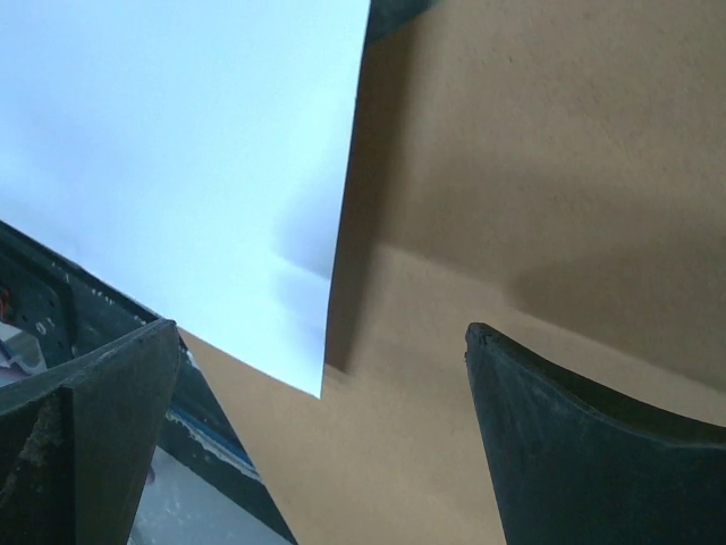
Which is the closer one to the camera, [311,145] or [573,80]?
[573,80]

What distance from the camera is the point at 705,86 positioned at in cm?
11.9

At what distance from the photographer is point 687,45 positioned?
0.117m

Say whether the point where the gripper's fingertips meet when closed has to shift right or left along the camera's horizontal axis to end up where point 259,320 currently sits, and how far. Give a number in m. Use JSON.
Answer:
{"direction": "left", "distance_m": 0.030}

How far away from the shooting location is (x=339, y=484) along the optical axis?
0.258 meters

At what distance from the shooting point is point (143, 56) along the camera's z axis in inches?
6.86

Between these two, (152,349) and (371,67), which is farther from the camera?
(371,67)

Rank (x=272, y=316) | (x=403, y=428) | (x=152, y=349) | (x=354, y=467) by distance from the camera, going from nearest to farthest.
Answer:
1. (x=152, y=349)
2. (x=272, y=316)
3. (x=403, y=428)
4. (x=354, y=467)

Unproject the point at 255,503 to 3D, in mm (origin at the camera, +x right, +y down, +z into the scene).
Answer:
(-71, 152, 320)

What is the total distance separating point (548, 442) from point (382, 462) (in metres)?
0.156

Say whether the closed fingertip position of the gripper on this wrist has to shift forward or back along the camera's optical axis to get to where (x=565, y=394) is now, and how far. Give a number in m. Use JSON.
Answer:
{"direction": "back", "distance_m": 0.058}

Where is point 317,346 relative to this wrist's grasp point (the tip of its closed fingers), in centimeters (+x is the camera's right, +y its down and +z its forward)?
(-0.5, 1.1, 4.5)

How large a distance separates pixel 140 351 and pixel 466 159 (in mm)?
108

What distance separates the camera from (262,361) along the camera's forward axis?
21.5 cm

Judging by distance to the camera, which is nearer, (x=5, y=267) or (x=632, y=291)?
(x=632, y=291)

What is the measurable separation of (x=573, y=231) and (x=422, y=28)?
7.3 cm

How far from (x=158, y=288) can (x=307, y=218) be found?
4.09 inches

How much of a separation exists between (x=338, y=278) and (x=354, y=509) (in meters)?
0.138

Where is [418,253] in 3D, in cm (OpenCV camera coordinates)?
(1.9, -0.7, 17.6)

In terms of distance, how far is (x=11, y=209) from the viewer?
26.5 centimetres

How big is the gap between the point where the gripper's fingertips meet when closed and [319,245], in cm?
3.3

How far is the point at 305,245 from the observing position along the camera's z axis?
0.171 m

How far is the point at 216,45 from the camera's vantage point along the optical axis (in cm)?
15.6

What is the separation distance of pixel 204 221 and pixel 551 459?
151 millimetres

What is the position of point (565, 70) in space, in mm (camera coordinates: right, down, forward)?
(53, -53, 131)

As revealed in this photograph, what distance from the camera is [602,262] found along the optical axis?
0.147 m

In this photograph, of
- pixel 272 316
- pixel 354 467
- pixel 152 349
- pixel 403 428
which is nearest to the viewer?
pixel 152 349
